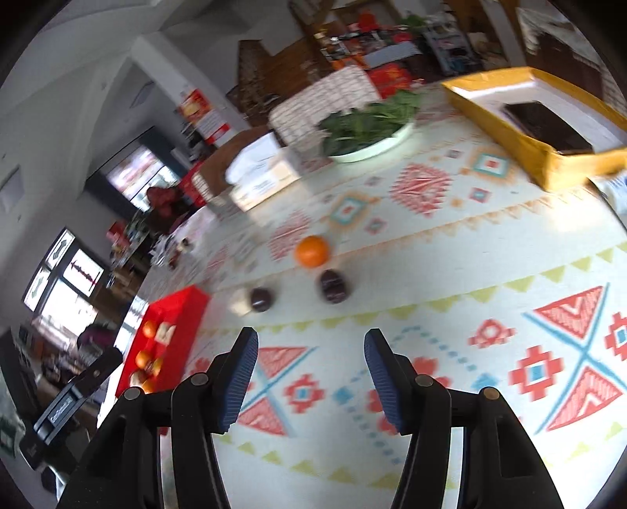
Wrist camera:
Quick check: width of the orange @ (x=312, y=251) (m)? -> ~0.04 m
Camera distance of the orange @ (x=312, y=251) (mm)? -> ~232 mm
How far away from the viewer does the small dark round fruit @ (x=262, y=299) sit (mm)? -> ~242 mm
